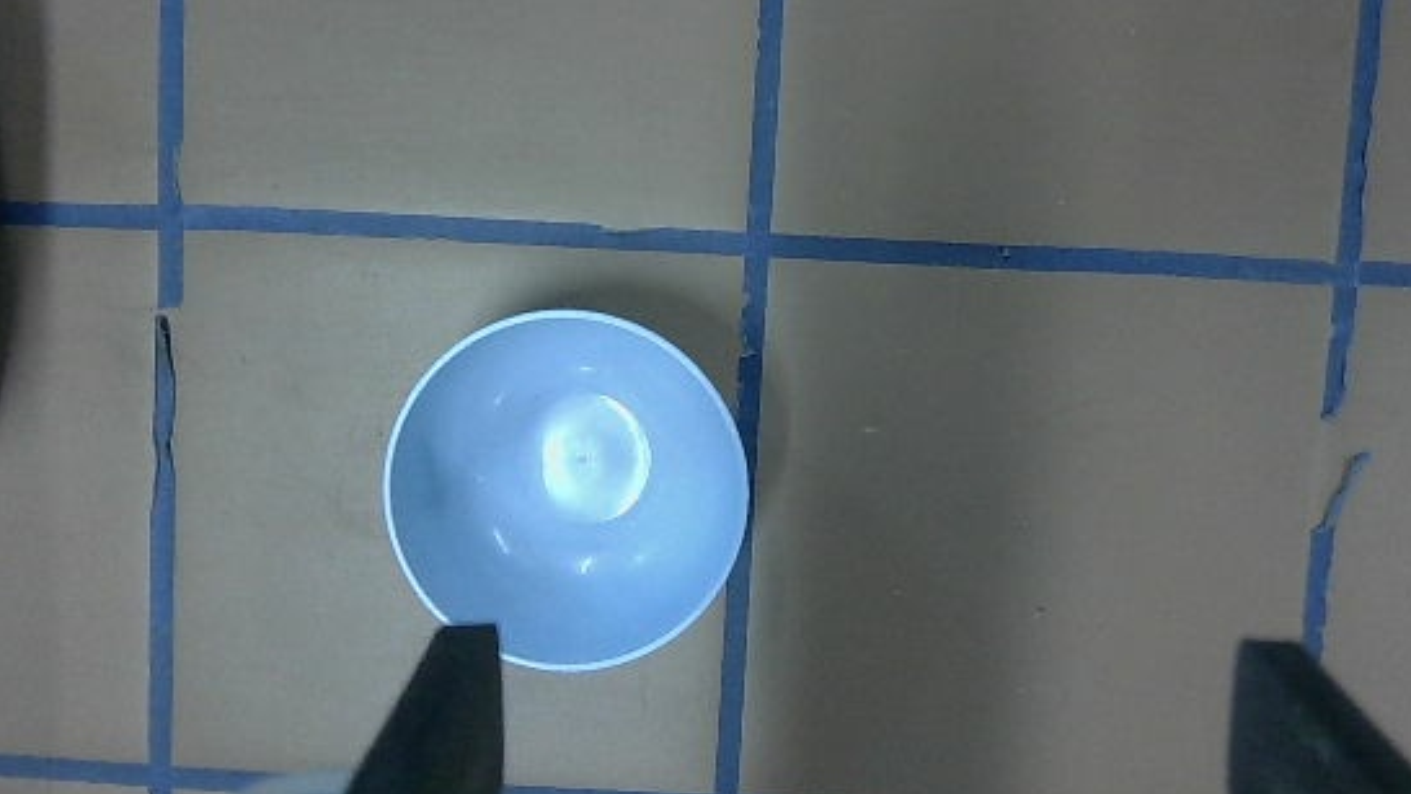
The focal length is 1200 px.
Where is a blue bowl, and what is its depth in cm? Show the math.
Position in the image: (562, 484)
Endpoints: (386, 490), (748, 490)
Size in the image = 748 − 386 = 362 px
Physical size ≈ 14.0 cm
Distance from the camera = focal length × physical size ÷ size in the image = 1200 × 14.0 ÷ 362 = 46.4 cm
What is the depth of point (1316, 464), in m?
0.497
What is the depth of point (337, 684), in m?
0.516
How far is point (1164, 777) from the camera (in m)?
0.510
